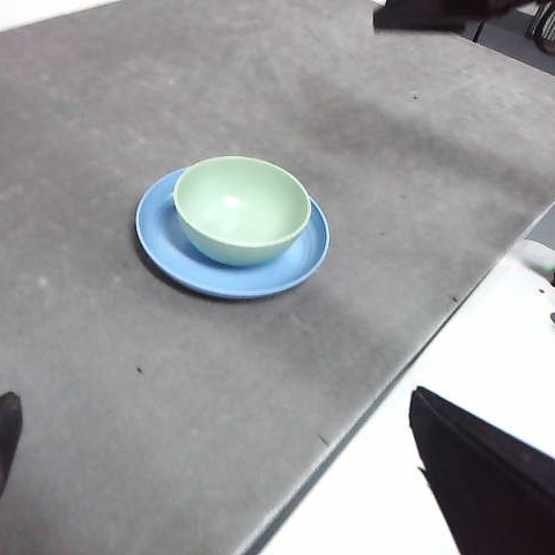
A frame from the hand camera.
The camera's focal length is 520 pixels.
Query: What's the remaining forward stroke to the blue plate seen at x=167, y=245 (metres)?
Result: 0.402 m forward.
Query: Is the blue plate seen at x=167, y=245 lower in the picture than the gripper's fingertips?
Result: No.
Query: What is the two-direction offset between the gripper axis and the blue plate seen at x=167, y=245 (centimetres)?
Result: It's 5.3 cm to the left and 8.3 cm down in the gripper's frame.
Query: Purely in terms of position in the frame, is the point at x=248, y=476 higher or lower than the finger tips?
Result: In the frame, the point at x=248, y=476 appears lower than the finger tips.
